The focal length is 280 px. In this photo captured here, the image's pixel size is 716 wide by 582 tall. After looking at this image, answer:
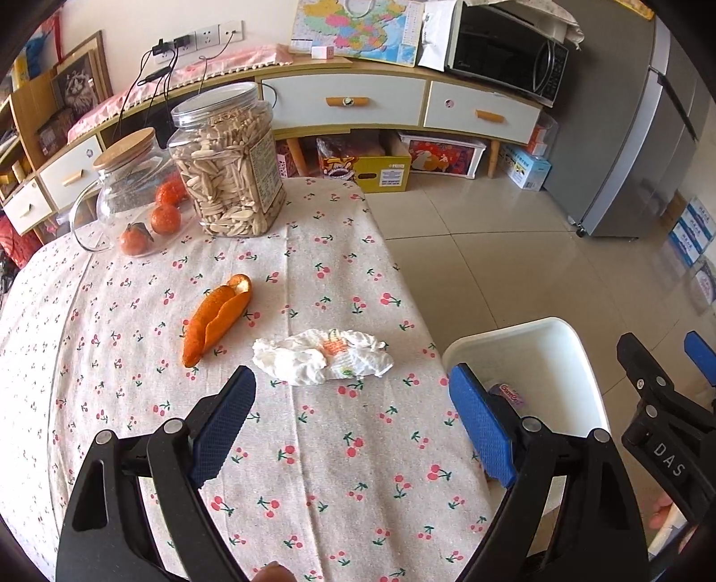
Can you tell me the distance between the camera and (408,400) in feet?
0.634

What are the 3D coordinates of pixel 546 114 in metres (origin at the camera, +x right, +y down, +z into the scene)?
(0.795, -0.746, 0.732)

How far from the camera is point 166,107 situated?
544 millimetres

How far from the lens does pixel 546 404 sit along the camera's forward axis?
12.80 inches

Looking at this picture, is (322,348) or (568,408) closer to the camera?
(322,348)

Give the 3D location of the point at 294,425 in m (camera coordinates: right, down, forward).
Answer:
(-0.041, 0.090, 0.175)

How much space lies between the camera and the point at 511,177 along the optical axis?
99.9 centimetres

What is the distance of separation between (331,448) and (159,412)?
143mm

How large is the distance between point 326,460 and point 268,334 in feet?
0.354

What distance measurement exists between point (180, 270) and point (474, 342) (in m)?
0.322

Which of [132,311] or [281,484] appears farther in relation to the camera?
[132,311]

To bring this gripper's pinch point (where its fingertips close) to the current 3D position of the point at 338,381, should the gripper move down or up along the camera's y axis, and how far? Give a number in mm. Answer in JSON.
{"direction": "down", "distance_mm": 28}

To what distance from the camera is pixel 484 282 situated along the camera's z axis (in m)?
0.662

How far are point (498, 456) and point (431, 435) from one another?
0.127m

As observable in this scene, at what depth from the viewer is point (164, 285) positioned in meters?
0.236

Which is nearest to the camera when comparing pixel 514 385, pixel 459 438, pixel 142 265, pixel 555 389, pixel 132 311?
pixel 459 438

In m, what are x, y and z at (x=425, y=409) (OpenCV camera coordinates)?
(0.055, 0.085, 0.189)

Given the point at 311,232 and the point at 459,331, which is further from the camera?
the point at 459,331

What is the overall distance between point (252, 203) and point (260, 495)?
0.827ft

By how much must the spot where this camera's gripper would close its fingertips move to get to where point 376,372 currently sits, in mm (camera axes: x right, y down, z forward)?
(17, 18, 55)

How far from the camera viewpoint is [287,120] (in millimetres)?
657

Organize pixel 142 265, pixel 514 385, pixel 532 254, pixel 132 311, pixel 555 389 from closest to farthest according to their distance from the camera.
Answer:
pixel 132 311
pixel 142 265
pixel 555 389
pixel 514 385
pixel 532 254

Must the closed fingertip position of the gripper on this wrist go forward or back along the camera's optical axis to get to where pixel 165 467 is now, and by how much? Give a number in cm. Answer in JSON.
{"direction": "back", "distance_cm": 8.1}

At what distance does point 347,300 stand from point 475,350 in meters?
0.163

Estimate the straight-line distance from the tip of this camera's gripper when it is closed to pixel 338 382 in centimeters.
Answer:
7.2

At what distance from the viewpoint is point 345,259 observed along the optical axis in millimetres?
267

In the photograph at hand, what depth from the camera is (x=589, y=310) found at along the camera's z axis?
24.54 inches
